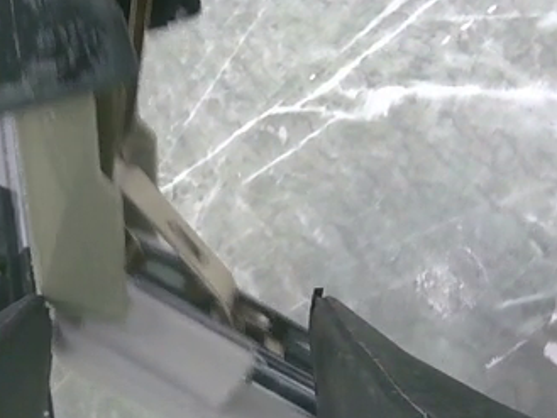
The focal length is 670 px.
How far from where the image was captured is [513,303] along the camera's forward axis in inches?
8.39

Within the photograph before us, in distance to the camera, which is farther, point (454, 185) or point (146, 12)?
point (454, 185)

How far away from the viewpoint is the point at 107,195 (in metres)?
0.119

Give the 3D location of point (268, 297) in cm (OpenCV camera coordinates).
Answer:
(-0.5, 3.8, 28.6)

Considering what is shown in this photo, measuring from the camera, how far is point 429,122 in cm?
25.8

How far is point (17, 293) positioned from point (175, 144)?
0.179m

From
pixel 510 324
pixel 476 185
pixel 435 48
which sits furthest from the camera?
pixel 435 48

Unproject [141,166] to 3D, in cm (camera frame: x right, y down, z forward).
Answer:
(-2.9, -0.9, 13.9)

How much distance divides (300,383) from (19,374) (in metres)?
0.062

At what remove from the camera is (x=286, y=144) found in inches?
12.18

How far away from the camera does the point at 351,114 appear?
287 mm

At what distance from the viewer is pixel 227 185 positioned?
33.1cm

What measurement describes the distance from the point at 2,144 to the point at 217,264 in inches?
18.39

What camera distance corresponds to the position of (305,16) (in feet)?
1.082

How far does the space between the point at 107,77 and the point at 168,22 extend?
0.117 ft

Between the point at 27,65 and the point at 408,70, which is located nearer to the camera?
the point at 27,65

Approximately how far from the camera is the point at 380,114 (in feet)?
0.904

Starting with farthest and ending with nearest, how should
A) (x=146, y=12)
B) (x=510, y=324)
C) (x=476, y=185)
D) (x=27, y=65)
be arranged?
(x=476, y=185)
(x=510, y=324)
(x=146, y=12)
(x=27, y=65)

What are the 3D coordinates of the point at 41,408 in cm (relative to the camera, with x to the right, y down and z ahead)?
(-4.9, 4.2, 13.2)

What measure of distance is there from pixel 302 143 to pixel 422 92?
0.061 metres

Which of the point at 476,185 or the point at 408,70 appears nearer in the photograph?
the point at 476,185

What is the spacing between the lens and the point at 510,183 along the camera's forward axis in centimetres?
22.7

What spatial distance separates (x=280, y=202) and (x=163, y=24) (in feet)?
0.569
